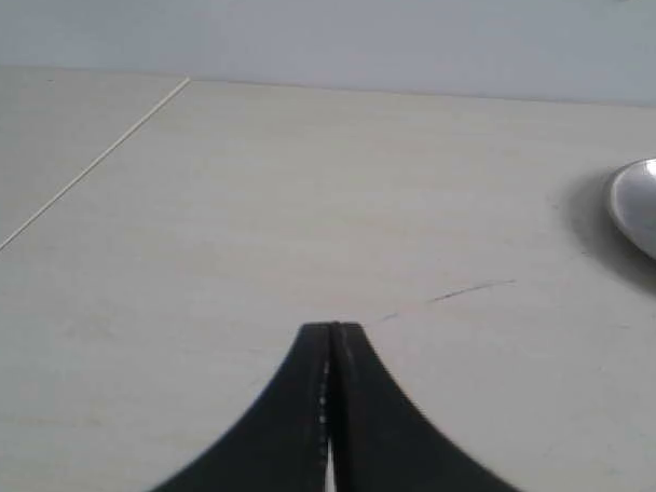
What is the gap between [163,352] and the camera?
352 mm

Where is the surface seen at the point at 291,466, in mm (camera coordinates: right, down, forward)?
(-4, 27, 66)

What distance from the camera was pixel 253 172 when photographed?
52.7 centimetres

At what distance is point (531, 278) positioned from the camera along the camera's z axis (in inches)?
15.49

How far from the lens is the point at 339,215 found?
1.526 ft

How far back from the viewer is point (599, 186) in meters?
0.488

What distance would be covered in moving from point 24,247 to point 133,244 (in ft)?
0.293

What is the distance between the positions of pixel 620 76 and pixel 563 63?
0.213ft

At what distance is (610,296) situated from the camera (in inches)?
14.86

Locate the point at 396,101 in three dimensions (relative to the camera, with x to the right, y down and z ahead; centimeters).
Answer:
(8.5, -17.9, 65.3)

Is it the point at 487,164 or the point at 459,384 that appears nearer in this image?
the point at 459,384

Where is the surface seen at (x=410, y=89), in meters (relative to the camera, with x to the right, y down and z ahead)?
(0.104, -0.199, 0.664)

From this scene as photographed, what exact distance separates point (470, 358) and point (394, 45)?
428mm

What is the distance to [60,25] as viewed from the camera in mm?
713

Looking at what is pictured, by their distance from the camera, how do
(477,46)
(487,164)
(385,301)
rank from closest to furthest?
(385,301), (487,164), (477,46)

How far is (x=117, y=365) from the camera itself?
13.60 inches

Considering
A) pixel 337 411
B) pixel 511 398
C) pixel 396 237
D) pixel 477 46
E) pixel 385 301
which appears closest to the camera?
pixel 337 411

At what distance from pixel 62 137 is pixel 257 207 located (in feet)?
0.922

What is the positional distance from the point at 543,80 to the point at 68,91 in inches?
23.90

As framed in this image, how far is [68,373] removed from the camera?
341 millimetres

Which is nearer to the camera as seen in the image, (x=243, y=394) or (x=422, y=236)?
(x=243, y=394)

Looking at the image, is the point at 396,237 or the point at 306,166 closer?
the point at 396,237

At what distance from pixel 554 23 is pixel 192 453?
559mm
